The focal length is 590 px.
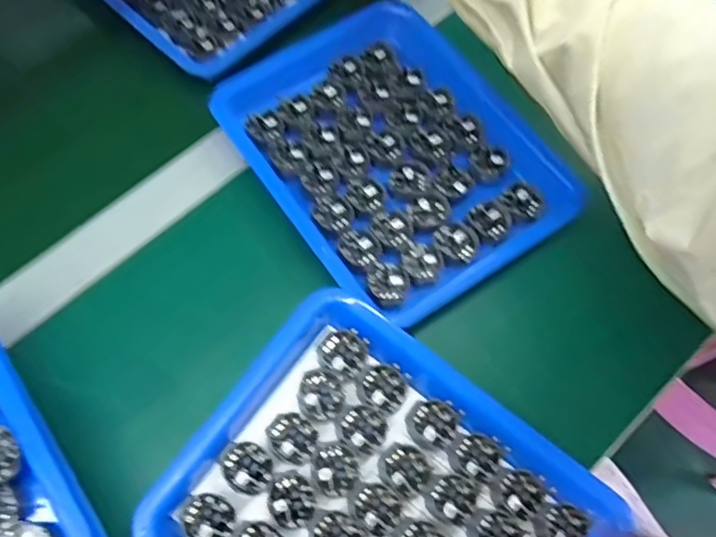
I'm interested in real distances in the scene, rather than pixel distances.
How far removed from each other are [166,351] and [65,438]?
0.081 metres

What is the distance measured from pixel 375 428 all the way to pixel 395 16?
30.6 centimetres

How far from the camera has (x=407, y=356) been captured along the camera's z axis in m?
0.336

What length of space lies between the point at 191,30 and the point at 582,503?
1.436 ft

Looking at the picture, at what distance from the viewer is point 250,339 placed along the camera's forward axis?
0.390 m

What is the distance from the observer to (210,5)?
1.598 feet

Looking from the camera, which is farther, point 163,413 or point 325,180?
point 325,180

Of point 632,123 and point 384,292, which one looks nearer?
point 632,123

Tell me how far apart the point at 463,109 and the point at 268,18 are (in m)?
0.182

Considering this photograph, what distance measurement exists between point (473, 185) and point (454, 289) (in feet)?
0.258

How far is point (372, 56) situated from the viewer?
450 mm

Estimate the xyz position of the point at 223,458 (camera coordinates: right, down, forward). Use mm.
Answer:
(-72, 101, 302)

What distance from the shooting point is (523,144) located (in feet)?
1.375

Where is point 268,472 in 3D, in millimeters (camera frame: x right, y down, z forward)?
(-48, 109, 304)

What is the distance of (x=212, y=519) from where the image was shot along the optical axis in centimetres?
29.0

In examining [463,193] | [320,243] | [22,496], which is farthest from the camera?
[463,193]

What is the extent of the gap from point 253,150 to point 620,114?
0.218m

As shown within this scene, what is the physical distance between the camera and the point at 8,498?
278 mm

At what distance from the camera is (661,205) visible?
0.306 meters

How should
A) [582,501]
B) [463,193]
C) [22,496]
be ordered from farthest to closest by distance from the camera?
1. [463,193]
2. [582,501]
3. [22,496]

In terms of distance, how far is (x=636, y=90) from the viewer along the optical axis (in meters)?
0.305

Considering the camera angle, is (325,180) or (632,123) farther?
(325,180)

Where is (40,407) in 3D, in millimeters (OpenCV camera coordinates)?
(-183, 80, 318)
